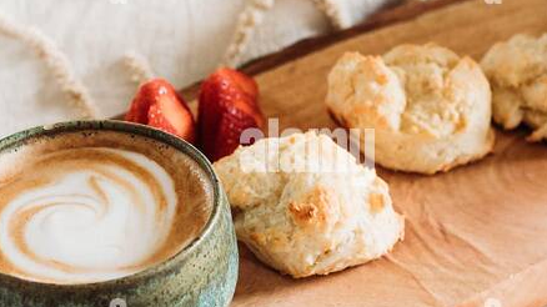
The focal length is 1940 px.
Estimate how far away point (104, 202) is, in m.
0.653
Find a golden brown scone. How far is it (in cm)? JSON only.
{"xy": [307, 204], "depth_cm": 67.9}
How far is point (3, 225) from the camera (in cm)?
64.3
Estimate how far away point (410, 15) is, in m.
0.819
